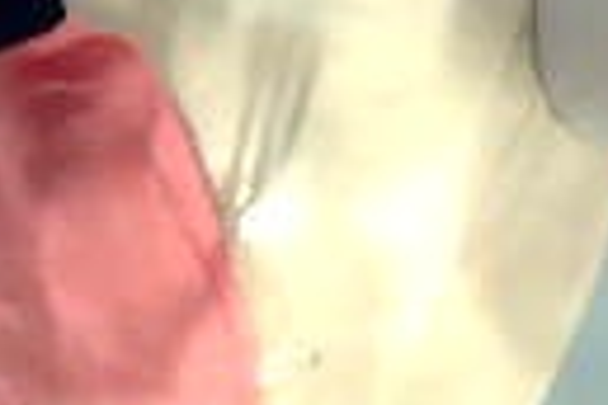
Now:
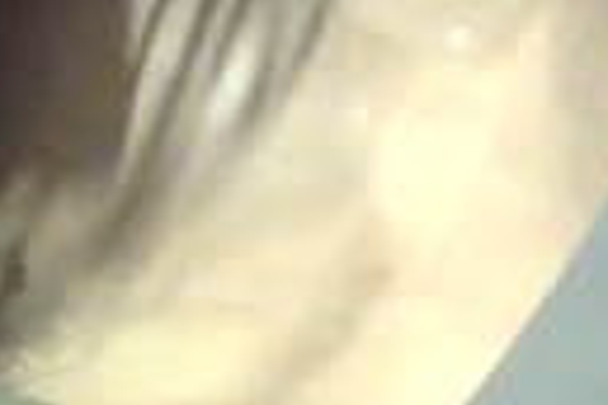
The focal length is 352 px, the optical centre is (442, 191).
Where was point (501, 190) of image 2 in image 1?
[491, 391]
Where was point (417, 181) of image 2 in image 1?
[451, 404]
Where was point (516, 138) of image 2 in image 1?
[493, 372]
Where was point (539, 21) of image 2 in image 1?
[494, 331]
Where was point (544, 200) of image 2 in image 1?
[516, 384]
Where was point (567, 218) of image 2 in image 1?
[535, 383]
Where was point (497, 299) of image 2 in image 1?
out of view
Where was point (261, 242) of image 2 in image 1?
out of view
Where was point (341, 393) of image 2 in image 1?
out of view
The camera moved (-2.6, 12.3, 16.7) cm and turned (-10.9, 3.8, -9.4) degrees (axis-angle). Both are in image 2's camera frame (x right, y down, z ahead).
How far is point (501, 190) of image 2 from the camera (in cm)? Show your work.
Same point in image 1: (491, 391)
Lens distortion: too large to triangulate
Estimated depth: about 14.8 cm
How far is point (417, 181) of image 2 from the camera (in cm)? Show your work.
Same point in image 1: (451, 404)
Lens distortion: too large to triangulate
Estimated depth: about 12.2 cm
